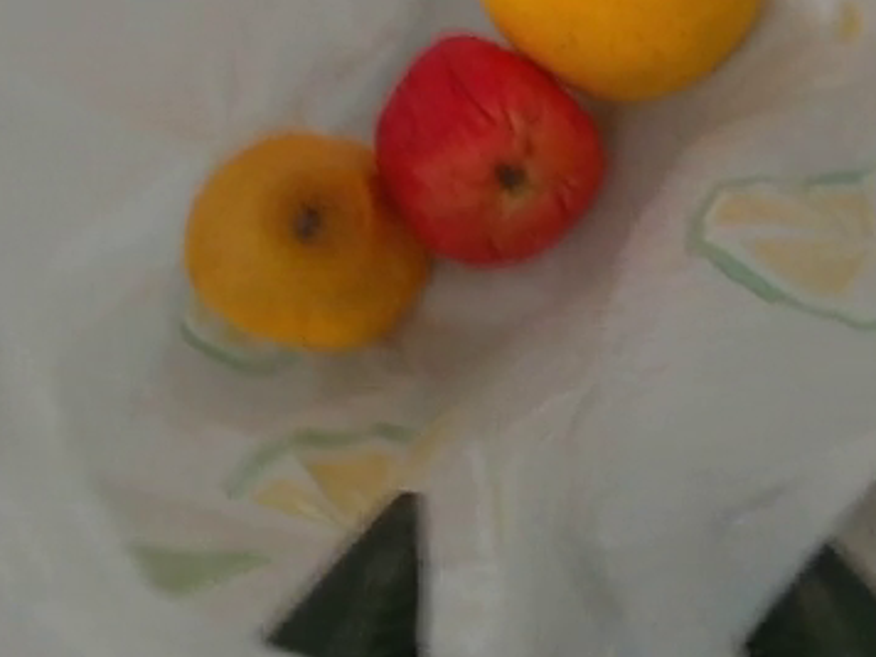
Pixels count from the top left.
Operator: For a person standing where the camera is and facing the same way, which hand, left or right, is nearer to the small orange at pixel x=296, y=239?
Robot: left
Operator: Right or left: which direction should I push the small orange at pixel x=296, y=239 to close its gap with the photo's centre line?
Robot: right
